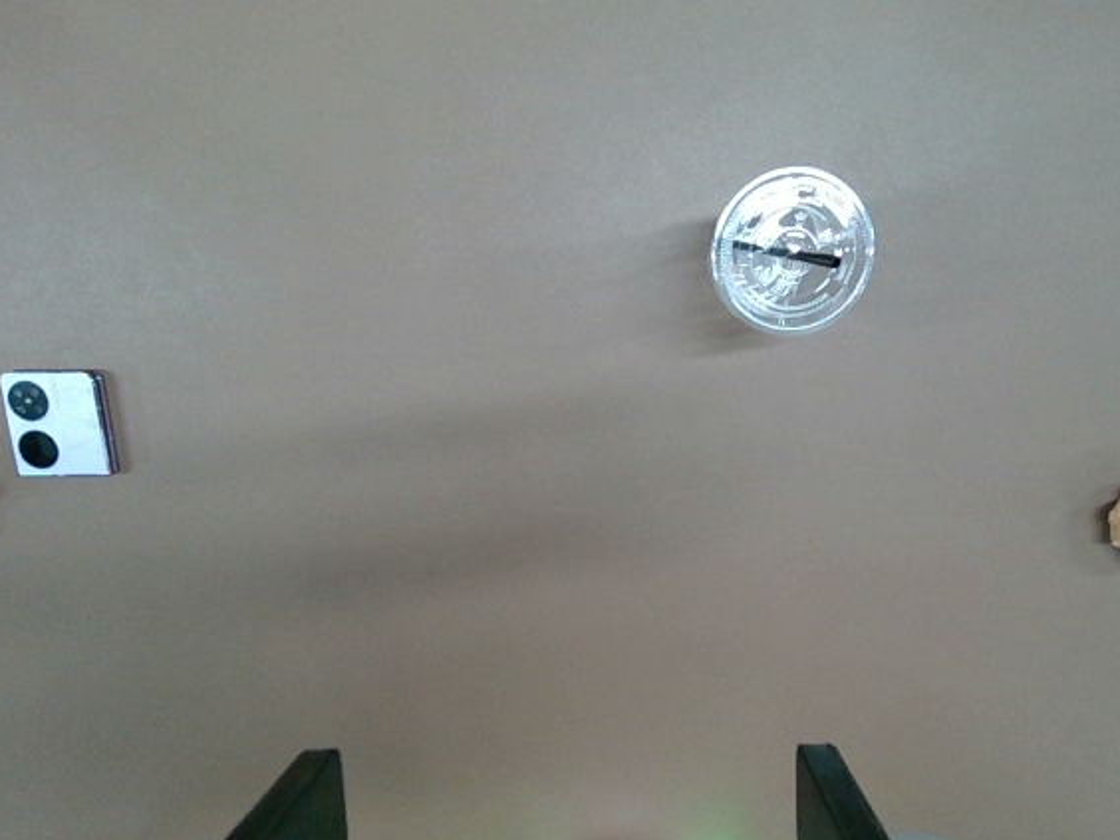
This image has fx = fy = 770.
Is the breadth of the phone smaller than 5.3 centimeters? no
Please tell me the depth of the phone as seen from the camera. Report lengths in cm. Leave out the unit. 61.3
